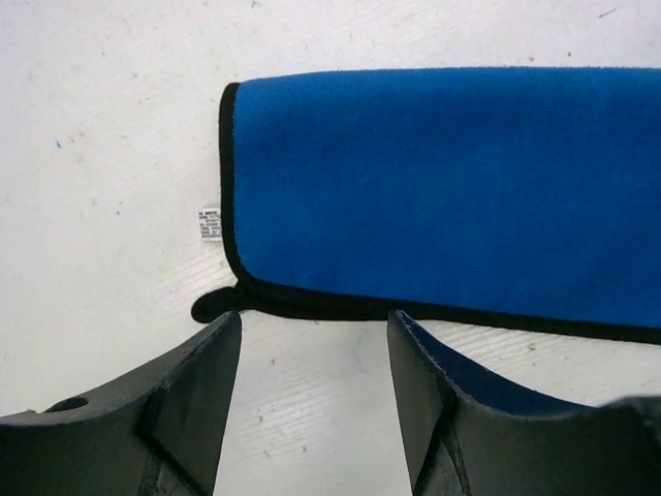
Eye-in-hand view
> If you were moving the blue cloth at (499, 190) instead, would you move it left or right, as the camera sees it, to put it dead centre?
left
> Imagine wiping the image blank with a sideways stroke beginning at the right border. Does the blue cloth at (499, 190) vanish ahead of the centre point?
yes
